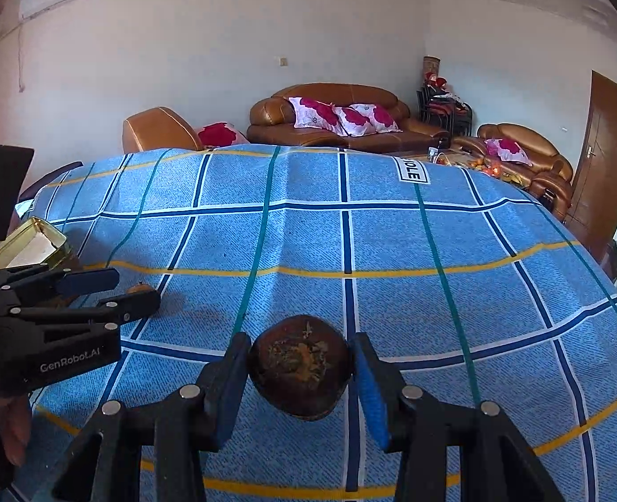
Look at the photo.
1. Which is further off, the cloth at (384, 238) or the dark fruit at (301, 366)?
It would be the cloth.
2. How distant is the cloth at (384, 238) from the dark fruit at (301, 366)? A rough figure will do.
The distance is about 160 mm.
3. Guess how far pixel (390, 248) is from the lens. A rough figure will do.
It's 225 mm away.
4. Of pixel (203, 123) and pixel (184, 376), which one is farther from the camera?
Pixel (203, 123) is deeper.
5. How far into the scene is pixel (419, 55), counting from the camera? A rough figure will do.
It's 3049 mm away.
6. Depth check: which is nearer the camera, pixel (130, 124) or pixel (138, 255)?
Pixel (138, 255), by the look of it.
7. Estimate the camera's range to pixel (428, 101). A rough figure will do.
3050 mm, roughly.
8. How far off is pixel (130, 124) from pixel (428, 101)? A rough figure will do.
My estimate is 3491 mm.
